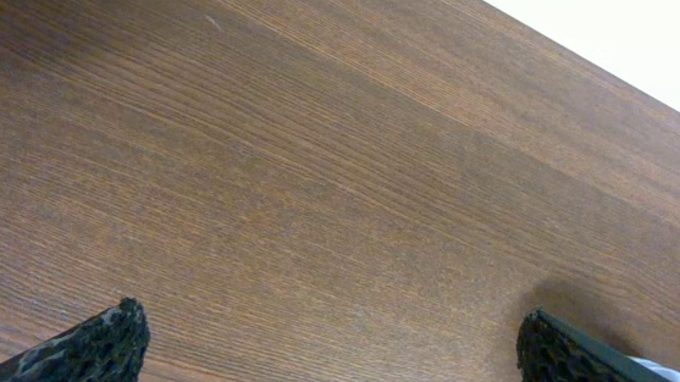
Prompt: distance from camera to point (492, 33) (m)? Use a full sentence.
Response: Point (492, 33) is at a depth of 0.392 m.

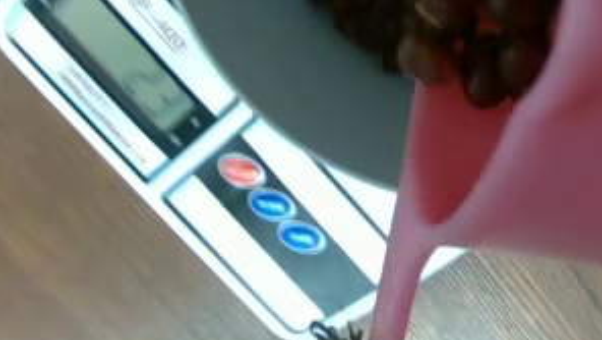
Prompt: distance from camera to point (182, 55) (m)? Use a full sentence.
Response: Point (182, 55) is at a depth of 0.202 m.

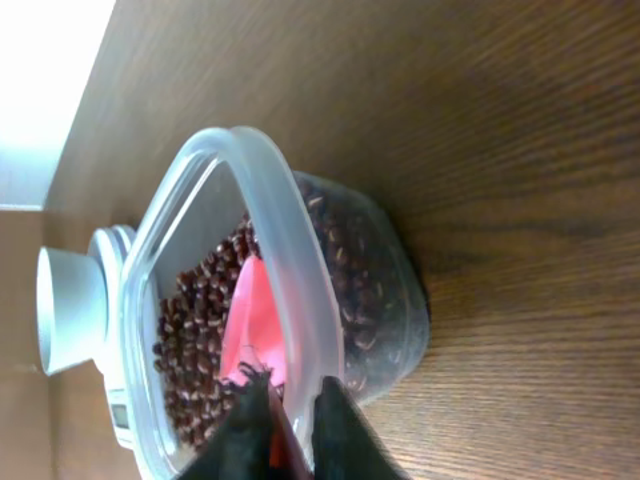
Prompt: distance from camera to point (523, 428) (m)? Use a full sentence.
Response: Point (523, 428) is at a depth of 0.137 m.

